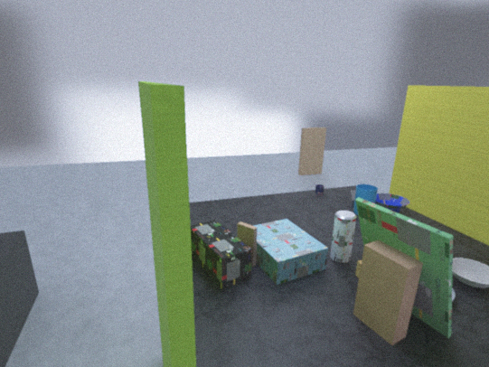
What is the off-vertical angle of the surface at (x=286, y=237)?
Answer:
90°
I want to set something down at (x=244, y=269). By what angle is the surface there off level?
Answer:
90°
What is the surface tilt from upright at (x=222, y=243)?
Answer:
90°
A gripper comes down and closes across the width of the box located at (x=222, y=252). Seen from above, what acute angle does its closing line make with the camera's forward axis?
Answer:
58°
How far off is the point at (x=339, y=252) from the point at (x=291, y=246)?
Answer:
13.6 centimetres
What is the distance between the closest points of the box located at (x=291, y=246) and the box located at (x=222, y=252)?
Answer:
4.3 centimetres
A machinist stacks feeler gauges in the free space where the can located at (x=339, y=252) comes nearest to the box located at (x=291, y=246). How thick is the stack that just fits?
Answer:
4.2 centimetres
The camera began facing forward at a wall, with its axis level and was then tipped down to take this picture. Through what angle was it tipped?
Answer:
18°
